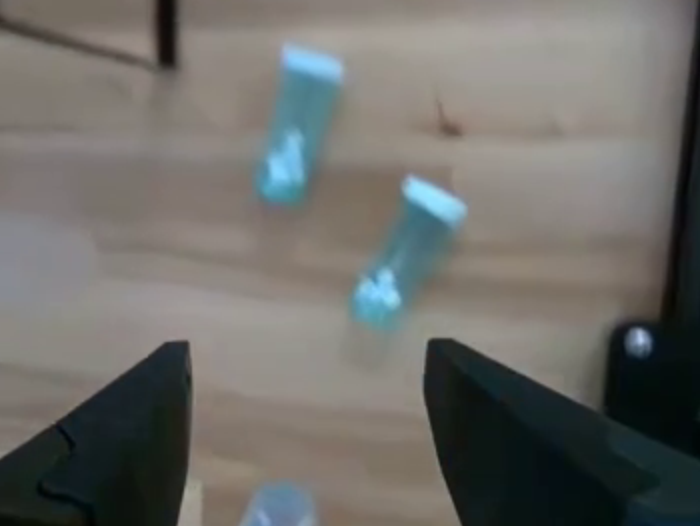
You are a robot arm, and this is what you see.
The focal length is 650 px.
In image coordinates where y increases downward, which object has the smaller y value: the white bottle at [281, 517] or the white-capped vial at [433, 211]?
the white-capped vial
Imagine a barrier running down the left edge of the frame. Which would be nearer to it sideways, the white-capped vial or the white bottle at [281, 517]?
the white bottle
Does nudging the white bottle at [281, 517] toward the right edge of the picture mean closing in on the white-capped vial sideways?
yes
